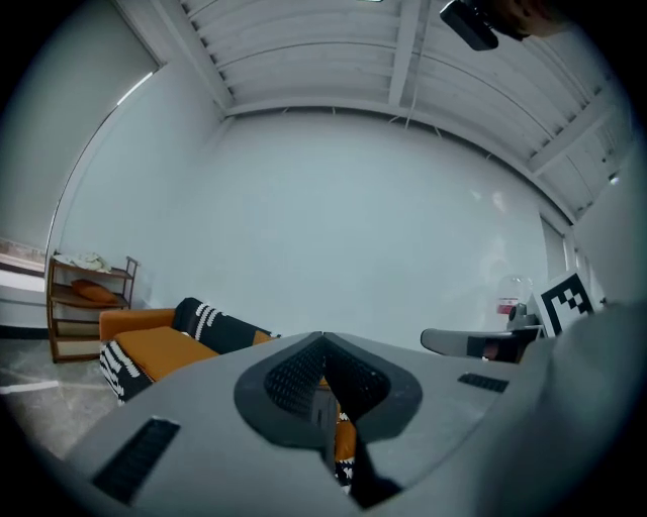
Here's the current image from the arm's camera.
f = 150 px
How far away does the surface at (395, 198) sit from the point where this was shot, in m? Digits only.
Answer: 1.012
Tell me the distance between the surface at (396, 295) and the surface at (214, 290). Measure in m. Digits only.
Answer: 1.247
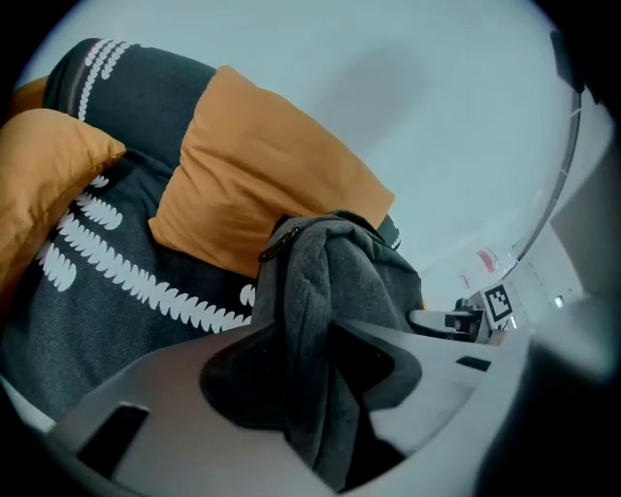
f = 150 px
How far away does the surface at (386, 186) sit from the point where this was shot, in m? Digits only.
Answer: 0.475
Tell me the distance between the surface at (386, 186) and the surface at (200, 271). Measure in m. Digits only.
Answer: 0.599
